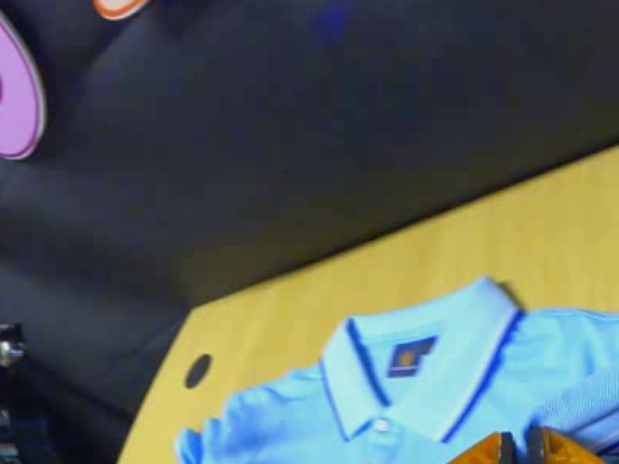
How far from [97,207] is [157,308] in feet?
0.721

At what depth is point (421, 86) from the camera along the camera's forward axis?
1.122ft

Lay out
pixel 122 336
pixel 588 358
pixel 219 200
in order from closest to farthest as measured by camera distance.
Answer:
pixel 588 358 → pixel 219 200 → pixel 122 336

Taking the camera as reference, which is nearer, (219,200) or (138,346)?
(219,200)

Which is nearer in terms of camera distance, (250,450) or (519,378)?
(519,378)

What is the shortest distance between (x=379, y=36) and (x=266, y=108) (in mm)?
117

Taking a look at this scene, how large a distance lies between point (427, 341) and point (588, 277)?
0.391ft

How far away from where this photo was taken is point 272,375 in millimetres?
446

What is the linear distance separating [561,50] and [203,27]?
266 millimetres

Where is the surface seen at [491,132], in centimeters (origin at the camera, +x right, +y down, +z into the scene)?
(13.5, -8.7, 35.4)

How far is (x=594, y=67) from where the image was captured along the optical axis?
28.4 centimetres

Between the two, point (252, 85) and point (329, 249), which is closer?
point (252, 85)

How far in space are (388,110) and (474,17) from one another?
0.104 meters

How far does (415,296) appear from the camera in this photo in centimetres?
38.2

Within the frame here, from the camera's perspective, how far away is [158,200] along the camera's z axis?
52.2 centimetres

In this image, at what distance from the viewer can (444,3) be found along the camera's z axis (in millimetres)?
289

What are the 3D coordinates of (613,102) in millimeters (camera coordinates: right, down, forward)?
(212, -109, 299)

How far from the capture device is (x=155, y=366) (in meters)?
0.787

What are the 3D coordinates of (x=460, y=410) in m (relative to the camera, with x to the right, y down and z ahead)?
(0.079, 0.118, 0.264)

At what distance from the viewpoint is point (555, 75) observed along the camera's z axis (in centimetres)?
30.0

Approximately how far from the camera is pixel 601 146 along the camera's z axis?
33.0 cm

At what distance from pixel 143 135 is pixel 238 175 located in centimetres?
10.7

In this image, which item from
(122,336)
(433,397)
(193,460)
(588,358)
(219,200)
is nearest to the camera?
(588,358)
